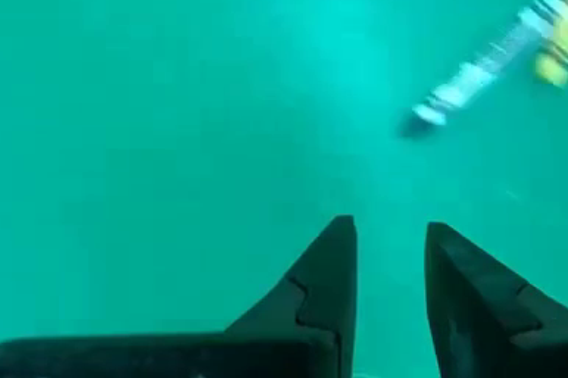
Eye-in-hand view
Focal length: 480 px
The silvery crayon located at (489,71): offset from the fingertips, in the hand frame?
right: 46 mm / up: 23 mm / forward: 92 mm
